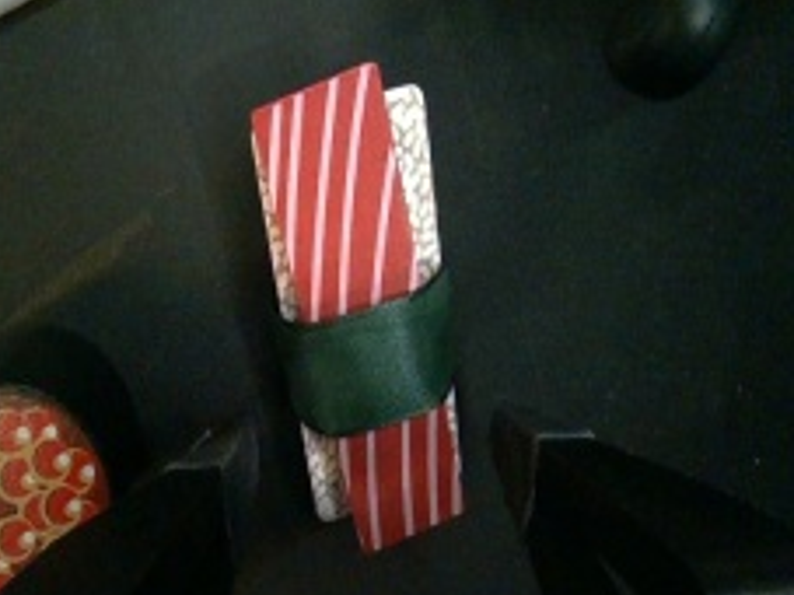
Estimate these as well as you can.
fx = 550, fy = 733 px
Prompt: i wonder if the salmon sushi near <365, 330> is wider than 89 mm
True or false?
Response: False.

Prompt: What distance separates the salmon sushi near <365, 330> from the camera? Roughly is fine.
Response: 11 cm.

